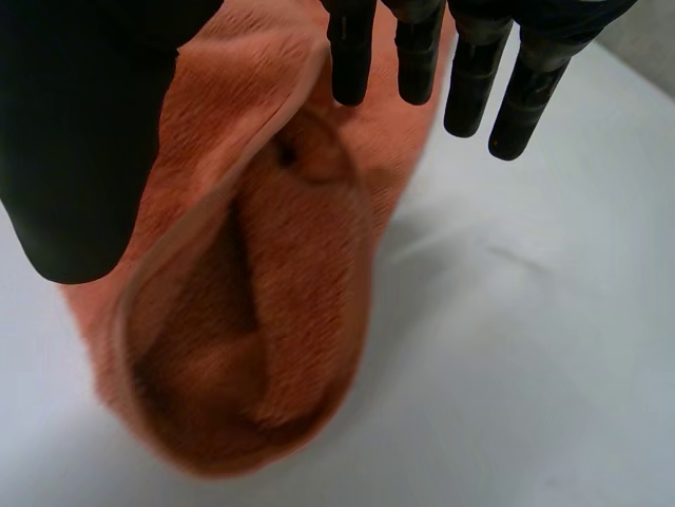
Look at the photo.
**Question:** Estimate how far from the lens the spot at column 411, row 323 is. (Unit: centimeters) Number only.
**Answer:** 19.8

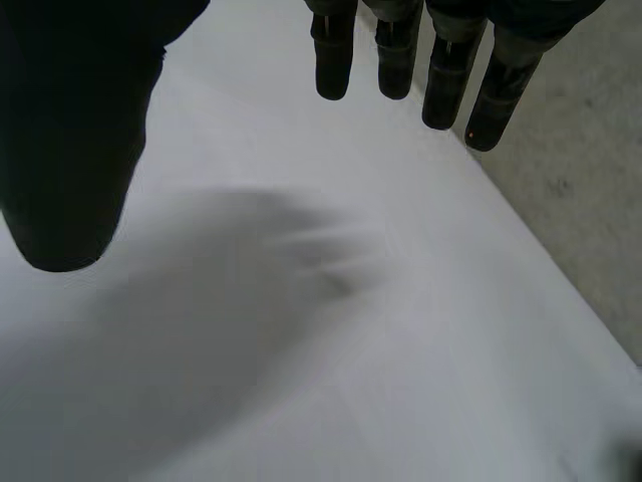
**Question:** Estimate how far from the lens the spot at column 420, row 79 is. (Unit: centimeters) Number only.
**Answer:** 70.9

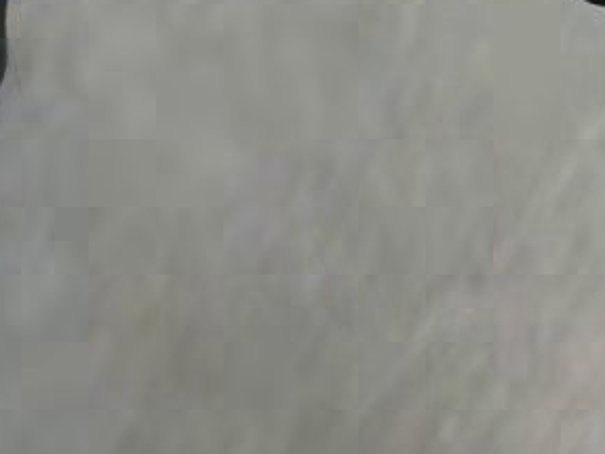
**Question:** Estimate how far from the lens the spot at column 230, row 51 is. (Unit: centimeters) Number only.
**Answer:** 64.2

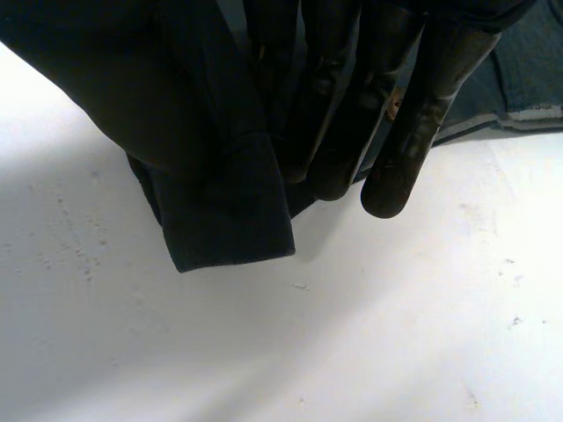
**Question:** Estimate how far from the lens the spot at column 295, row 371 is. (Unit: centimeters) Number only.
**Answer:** 14.6

